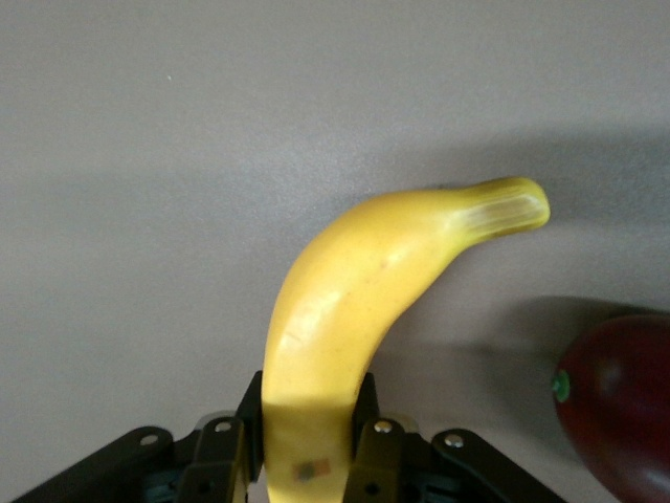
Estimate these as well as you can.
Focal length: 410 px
how far behind the yellow banana near <356, 294>, depth-wise, is the surface at <505, 110>? (Unit: centimetres) Answer: about 2.8 cm
How far away from the viewer does the surface at <477, 306> sit? (Unit: centimetres) Answer: about 15.8 cm
Depth of the surface at <330, 132> from the viewer? (Unit: centimetres) Answer: about 16.4 cm
Estimate the distance from the camera to the surface at <481, 257>. (Unit: centimetres) Answer: about 15.5 cm
camera to the surface at <529, 362> distance pls
(Unit: centimetres) Answer: about 15.5 cm
I'd like the distance from the camera to the surface at <635, 322>. (Unit: centimetres) Answer: about 12.1 cm
depth from camera for the surface at <275, 57>
(Unit: centimetres) Answer: about 16.5 cm
